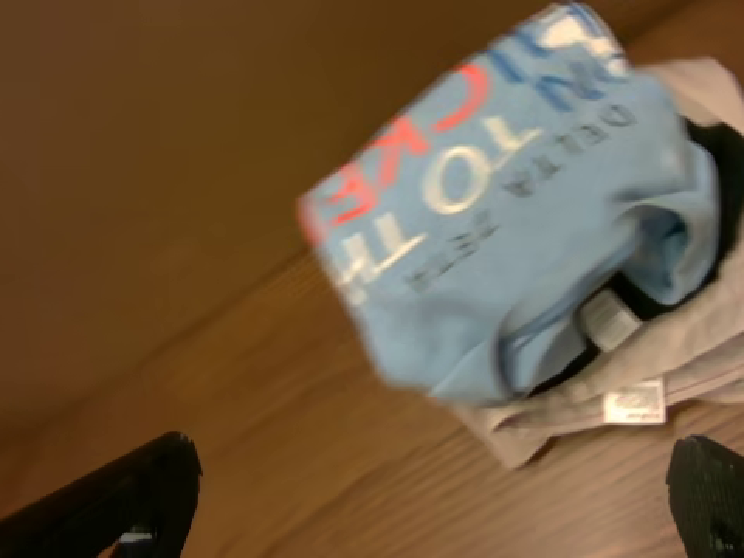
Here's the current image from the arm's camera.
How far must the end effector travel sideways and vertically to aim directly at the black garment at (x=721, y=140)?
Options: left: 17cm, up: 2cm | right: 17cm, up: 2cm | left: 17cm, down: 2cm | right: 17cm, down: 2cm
right: 17cm, up: 2cm
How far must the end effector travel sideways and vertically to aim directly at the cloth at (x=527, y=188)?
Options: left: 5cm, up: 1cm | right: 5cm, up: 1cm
right: 5cm, up: 1cm
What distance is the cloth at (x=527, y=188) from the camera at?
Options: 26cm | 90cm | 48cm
26cm
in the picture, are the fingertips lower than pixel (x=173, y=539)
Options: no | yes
no
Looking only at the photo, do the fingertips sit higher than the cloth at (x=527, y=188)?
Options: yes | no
no
